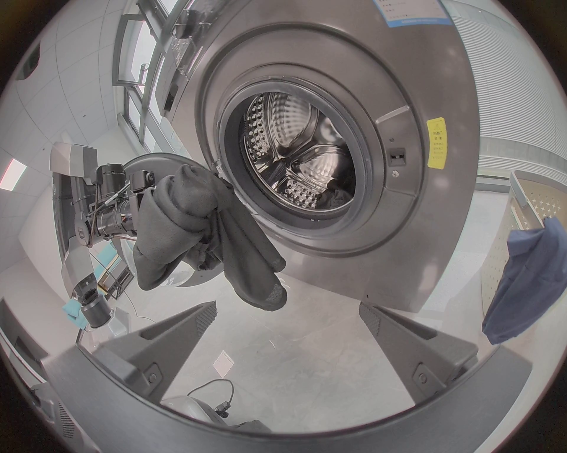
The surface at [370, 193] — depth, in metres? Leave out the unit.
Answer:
0.196
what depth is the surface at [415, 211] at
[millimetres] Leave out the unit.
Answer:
165
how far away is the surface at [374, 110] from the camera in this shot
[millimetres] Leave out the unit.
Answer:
125
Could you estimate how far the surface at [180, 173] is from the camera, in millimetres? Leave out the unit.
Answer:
167
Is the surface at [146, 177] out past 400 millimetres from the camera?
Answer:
No.
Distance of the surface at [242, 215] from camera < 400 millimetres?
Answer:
Yes.
